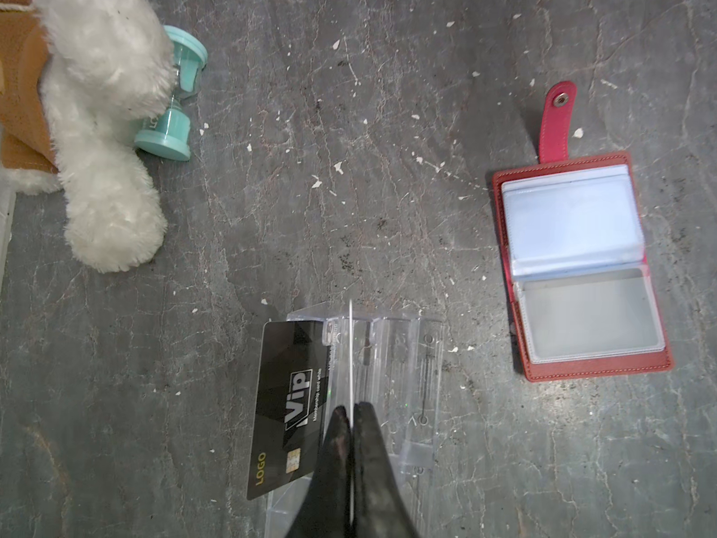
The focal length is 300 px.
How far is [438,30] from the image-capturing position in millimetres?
266

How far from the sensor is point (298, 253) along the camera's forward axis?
0.27m

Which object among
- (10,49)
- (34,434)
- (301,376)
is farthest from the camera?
(34,434)

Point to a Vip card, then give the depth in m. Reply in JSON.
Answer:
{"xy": [292, 410], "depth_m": 0.174}

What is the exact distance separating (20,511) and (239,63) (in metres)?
0.46

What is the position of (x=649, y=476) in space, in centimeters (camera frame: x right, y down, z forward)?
(21.6, 14.4, 23.5)

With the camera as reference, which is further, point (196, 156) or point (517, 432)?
point (196, 156)

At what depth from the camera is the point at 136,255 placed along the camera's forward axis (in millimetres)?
246

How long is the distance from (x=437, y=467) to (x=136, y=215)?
0.31 metres

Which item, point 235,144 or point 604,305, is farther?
point 235,144

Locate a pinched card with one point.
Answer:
[351,363]

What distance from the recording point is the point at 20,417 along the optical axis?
303mm

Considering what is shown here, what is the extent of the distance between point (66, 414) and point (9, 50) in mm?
297

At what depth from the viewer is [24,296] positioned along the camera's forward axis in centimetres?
30.8

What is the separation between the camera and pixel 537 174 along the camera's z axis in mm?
246

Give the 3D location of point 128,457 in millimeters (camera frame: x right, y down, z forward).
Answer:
(-217, 165, 287)

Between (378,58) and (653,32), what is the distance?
0.746ft

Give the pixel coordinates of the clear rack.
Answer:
(394,372)

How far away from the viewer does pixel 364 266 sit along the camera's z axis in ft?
0.87

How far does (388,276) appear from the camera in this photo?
0.863ft
